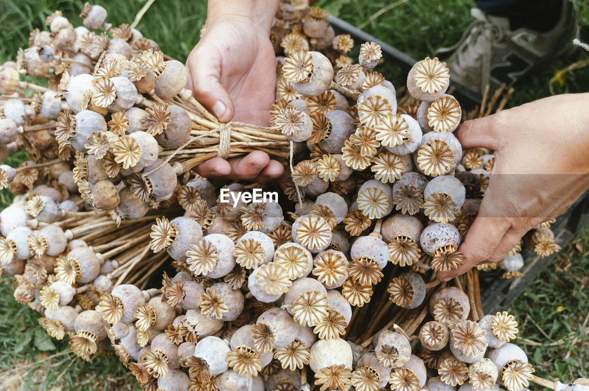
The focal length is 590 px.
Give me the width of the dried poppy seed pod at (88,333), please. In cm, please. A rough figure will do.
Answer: The dried poppy seed pod at (88,333): about 3 centimetres.
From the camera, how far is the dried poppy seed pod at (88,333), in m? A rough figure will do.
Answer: Depth: 0.58 metres.
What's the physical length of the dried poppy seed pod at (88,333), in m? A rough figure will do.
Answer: Best guess, 0.05 metres.
